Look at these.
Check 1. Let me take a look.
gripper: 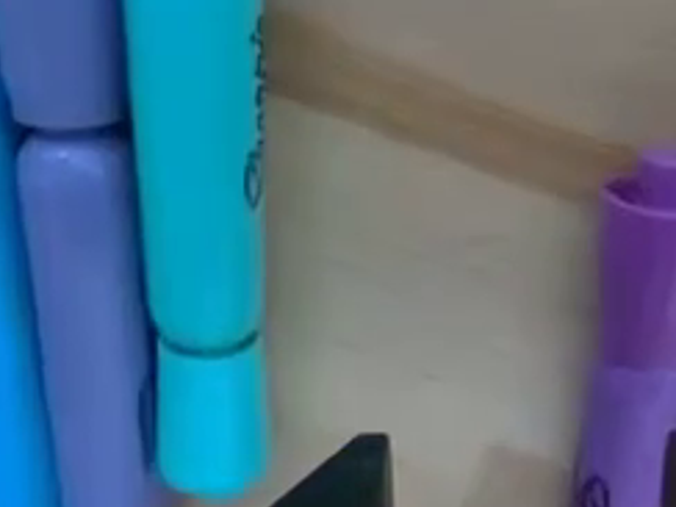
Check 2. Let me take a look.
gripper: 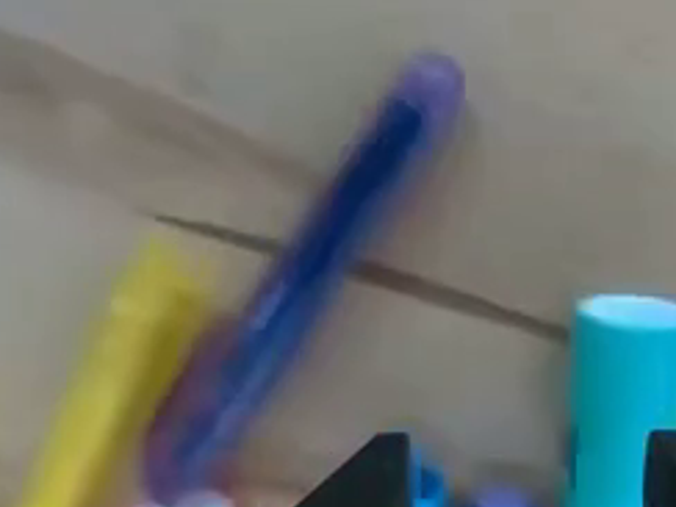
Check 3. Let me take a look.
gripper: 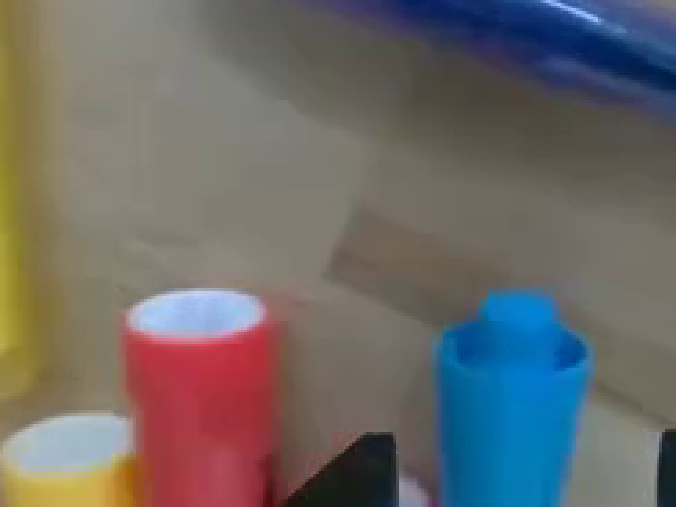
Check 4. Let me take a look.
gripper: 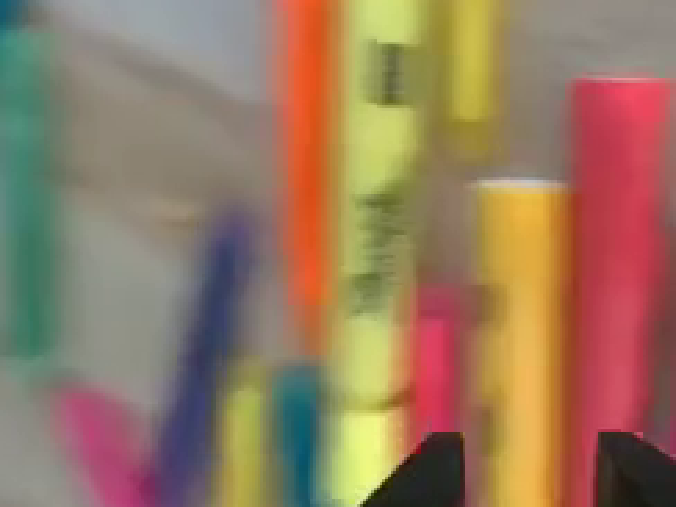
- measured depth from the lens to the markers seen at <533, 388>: 7.0 inches
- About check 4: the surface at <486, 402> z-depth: 7.4 inches
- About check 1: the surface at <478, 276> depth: 5.3 inches
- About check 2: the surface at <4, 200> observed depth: 6.3 inches
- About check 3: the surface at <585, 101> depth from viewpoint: 4.2 inches
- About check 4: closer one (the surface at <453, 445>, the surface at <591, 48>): the surface at <453, 445>
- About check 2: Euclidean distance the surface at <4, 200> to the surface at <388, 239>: 2.6 inches
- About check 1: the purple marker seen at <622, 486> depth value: 5.1 inches
